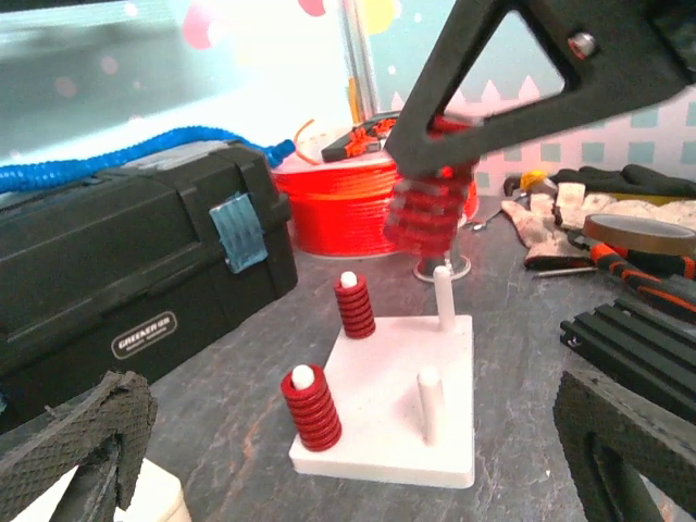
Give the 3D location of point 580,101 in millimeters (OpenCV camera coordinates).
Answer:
(61, -45, 114)

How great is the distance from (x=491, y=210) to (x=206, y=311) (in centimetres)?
41.4

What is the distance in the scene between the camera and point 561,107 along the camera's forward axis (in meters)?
0.118

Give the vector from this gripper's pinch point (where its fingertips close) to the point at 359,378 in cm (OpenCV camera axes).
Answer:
(0.3, 5.7, 24.4)

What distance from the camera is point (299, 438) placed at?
29.5 cm

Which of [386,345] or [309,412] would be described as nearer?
[309,412]

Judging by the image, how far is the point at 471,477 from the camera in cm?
25.2

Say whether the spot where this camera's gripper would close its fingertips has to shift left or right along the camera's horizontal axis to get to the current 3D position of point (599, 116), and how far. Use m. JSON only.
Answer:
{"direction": "right", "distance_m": 0.066}

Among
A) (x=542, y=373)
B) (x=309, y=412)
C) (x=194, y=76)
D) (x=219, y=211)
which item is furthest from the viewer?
(x=194, y=76)

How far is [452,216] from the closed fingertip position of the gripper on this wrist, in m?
0.095

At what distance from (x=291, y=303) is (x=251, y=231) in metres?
0.104

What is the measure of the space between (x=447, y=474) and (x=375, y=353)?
0.417 feet

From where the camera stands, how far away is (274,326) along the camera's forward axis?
0.463 meters

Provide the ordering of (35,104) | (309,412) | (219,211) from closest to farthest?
(309,412) < (219,211) < (35,104)

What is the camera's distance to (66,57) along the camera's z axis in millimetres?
490

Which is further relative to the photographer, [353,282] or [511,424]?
[353,282]

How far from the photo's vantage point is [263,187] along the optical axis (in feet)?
1.485

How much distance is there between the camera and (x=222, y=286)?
0.442 meters

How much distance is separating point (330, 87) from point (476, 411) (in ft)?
2.177

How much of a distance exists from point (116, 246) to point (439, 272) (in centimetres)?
27.3

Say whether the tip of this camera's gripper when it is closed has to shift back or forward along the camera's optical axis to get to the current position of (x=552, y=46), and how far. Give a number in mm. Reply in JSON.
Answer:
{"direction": "forward", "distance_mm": 23}

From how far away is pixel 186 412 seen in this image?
1.206 ft

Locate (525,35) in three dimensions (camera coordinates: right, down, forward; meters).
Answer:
(0.247, -0.333, 0.606)

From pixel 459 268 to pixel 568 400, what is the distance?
406 mm

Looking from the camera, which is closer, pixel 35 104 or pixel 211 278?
pixel 211 278

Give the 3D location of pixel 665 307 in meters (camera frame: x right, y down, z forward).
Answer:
(0.256, 0.034, 0.346)

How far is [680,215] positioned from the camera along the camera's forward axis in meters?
0.465
